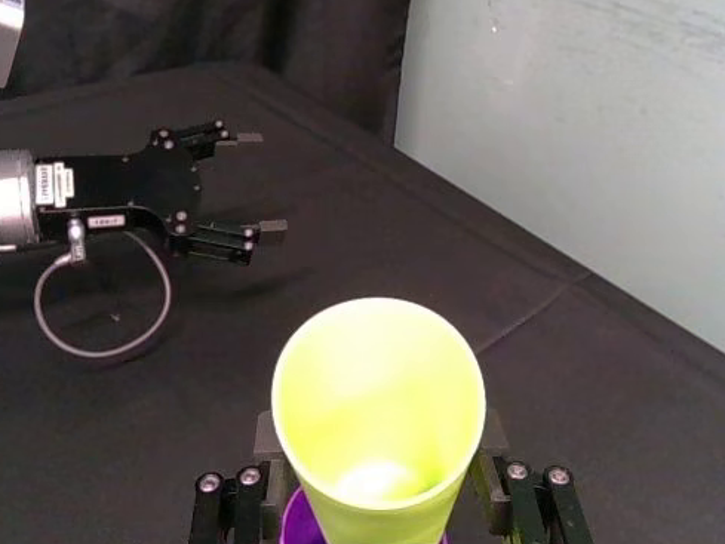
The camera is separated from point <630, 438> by 39 cm.
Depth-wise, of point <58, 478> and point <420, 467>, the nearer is point <420, 467>.
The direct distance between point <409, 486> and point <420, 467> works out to 1 cm.
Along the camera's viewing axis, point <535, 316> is 47 cm out.
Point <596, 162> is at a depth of 77 cm.
